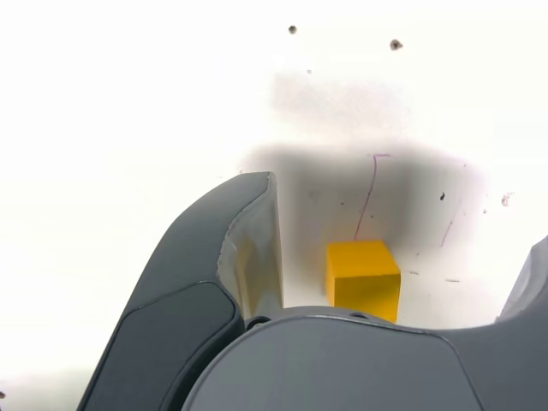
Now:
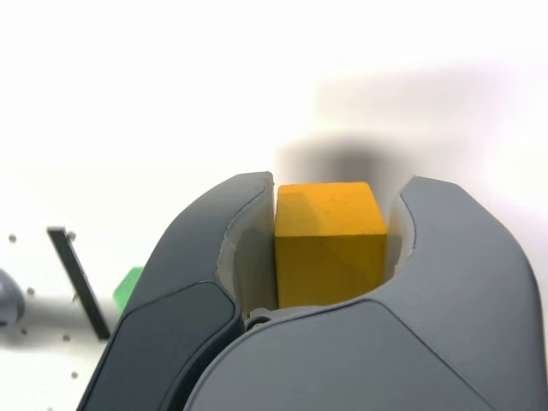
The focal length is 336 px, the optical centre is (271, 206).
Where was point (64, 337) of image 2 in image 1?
out of view
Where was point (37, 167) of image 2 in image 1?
out of view
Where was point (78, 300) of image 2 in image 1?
out of view
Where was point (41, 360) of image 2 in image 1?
out of view
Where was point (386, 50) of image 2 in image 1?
hidden
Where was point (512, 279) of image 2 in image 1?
out of view
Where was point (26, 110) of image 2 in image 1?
out of view
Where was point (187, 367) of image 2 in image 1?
on the gripper
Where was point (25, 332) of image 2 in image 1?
out of view
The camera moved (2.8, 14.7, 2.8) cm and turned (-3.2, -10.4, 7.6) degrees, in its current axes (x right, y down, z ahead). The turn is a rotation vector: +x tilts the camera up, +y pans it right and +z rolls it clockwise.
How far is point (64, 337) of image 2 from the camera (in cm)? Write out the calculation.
In image 1: out of view, so can't triangulate
Depth ~ 38.1 cm
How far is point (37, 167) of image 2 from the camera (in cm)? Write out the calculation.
In image 1: out of view, so can't triangulate
Depth ~ 28.3 cm
